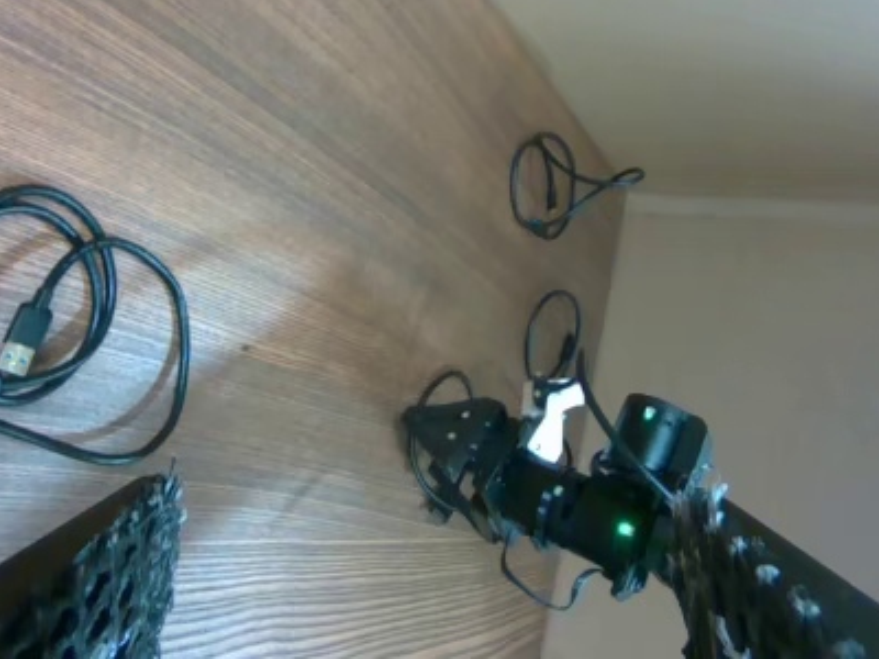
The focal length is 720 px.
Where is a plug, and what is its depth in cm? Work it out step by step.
Position in the image: (31, 319)
Opposite edges: (7, 373), (39, 304)
Span in the image = √((39 − 7)² + (373 − 304)²) = 76 px
Physical span ≈ 3.4 cm
Distance from the camera = focal length × physical span ÷ span in the image = 720 × 3.4 ÷ 76 = 32.2 cm
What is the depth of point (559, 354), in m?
0.900
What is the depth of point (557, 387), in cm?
60.0
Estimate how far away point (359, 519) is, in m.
0.578
